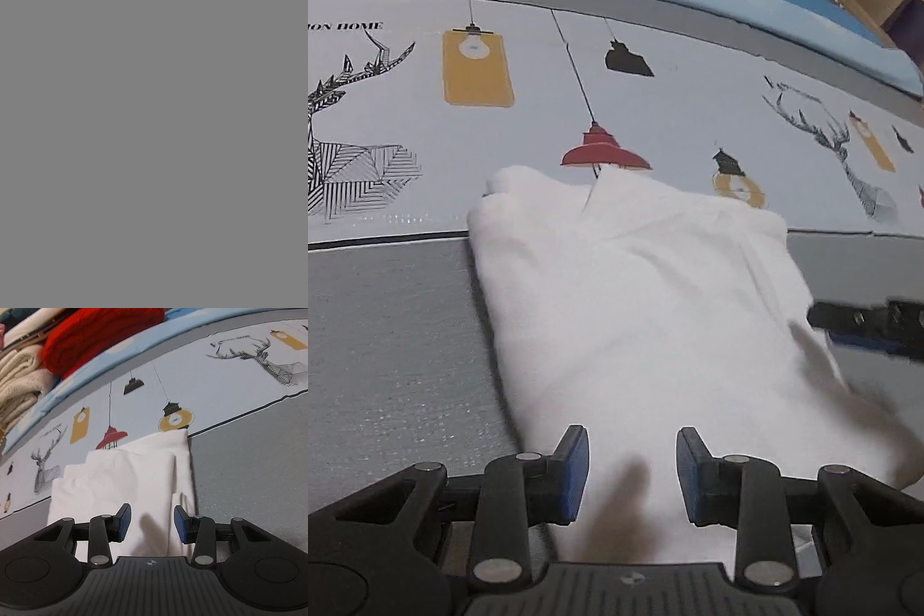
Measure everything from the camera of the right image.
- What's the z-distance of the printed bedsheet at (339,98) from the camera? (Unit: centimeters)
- approximately 29 cm
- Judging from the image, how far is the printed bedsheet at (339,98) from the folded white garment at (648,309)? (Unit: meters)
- approximately 0.29 m
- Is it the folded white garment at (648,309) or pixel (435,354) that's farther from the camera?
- the folded white garment at (648,309)
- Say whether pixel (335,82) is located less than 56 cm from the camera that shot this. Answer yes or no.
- yes
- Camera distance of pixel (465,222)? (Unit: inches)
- approximately 11 in
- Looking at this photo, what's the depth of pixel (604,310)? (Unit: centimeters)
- approximately 27 cm
